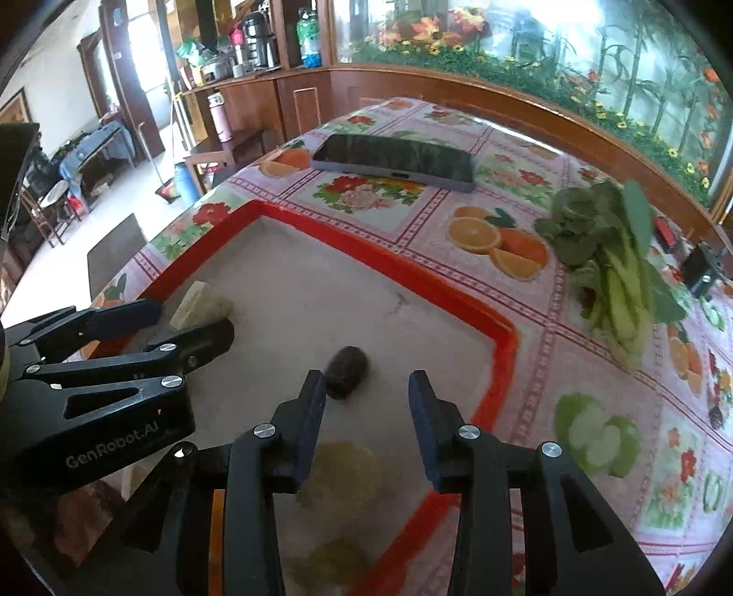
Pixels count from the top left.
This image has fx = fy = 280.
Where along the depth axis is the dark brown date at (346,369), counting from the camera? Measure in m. 0.131 metres
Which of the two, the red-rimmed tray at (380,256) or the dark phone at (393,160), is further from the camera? the dark phone
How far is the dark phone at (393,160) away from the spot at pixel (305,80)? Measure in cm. 108.6 centimetres
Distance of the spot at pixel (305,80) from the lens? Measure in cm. 90.1 centimetres
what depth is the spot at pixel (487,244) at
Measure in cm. 19.7 centimetres
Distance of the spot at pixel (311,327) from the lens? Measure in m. 0.158 metres
